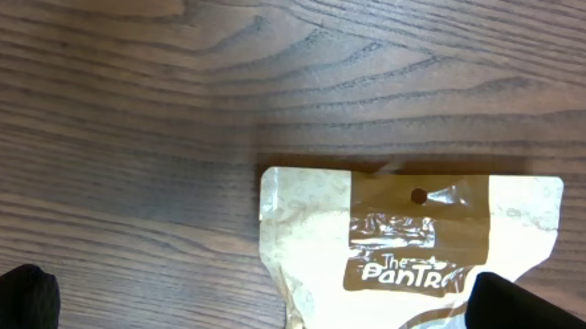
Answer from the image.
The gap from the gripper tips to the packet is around 5.0 inches.
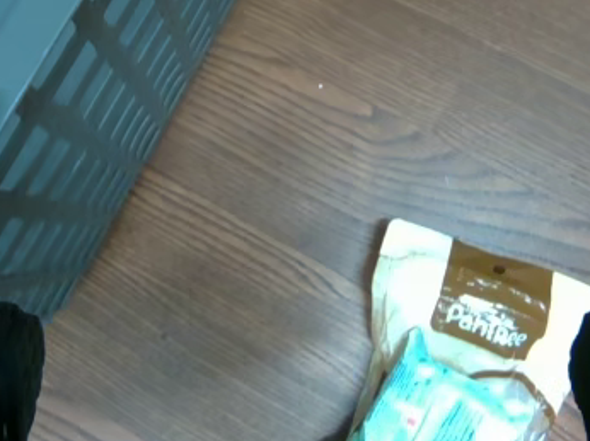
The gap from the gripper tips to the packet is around 11.4 inches.
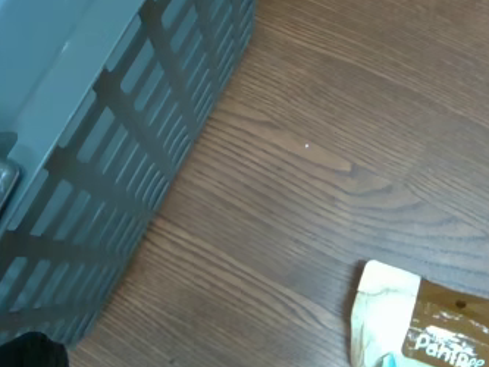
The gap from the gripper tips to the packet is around 11.4 inches.
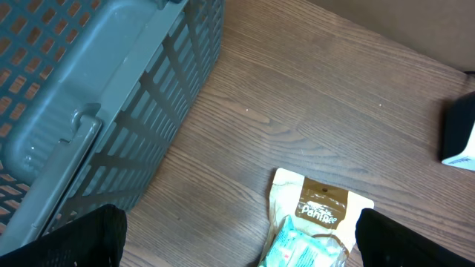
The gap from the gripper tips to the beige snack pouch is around 11.7 inches.
